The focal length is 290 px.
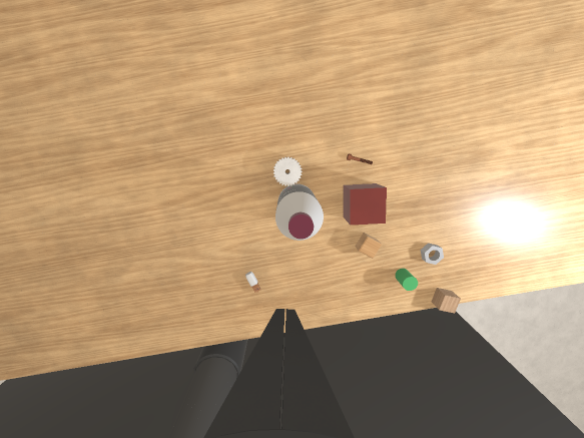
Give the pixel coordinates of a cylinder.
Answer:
(406, 279)

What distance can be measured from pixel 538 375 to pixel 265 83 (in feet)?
6.330

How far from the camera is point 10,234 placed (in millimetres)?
508

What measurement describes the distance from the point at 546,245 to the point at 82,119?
825 millimetres

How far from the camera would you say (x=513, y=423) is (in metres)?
0.657

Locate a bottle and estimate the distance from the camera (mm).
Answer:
[300,207], 363 mm

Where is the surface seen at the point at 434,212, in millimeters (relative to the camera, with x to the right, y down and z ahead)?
(251, -10, 511)

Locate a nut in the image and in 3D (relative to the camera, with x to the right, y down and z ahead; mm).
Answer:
[437,254], at (261, 64, 520)

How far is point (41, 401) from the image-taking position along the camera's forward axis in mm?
1017

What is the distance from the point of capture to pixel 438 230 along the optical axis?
518 millimetres

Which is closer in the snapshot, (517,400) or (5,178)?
(5,178)

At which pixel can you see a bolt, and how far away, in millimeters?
[358, 159], 481 millimeters

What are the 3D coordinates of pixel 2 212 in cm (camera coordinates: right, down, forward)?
(-49.0, -1.0, 50.0)

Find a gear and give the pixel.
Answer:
(293, 171)

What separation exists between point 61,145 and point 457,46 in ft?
2.106

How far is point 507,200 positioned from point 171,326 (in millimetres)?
653

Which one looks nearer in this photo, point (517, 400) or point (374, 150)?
point (374, 150)

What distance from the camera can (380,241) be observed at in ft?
1.709

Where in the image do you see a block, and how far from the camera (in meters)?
[365,203], 0.448 meters

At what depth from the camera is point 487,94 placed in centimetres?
46.8

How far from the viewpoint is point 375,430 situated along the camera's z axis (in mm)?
700

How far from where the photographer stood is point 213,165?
487mm
